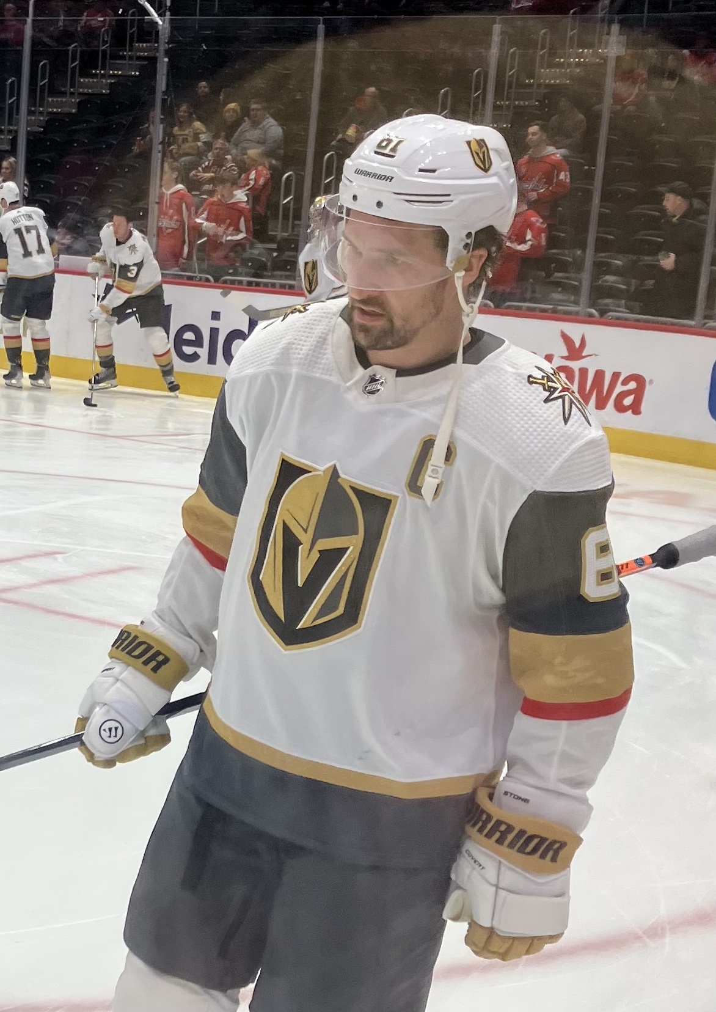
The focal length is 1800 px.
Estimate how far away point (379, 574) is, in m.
2.491
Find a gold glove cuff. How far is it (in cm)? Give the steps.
Pixel: (521, 837)
Edges: (469, 814), (570, 860)
Size in the image = sqrt((570 - 469)^2 + (860 - 814)^2) = 111 px
Real size ≈ 15.3 cm
Depth = focal length * real size / size in the image = 1800 * 15.3 / 111 = 248.1 cm
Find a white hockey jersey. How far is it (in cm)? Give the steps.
Pixel: (399, 595)
Edges: (342, 300), (423, 862)
Size in the image = sqrt((423 - 342)^2 + (862 - 300)^2) = 568 px
Real size ≈ 79.6 cm
Depth = focal length * real size / size in the image = 1800 * 79.6 / 568 = 252.3 cm
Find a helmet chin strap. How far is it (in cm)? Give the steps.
Pixel: (452, 398)
Edges: (428, 505), (464, 272)
Size in the image = sqrt((464 - 428)^2 + (505 - 272)^2) = 236 px
Real size ≈ 31.8 cm
Depth = focal length * real size / size in the image = 1800 * 31.8 / 236 = 242.5 cm
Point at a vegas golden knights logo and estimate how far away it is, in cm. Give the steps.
Pixel: (317, 553)
Edges: (297, 649), (334, 464)
Size in the image = sqrt((334 - 297)^2 + (649 - 464)^2) = 189 px
Real size ≈ 26.4 cm
Depth = focal length * real size / size in the image = 1800 * 26.4 / 189 = 251.4 cm
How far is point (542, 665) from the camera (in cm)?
248.4
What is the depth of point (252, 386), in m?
2.639
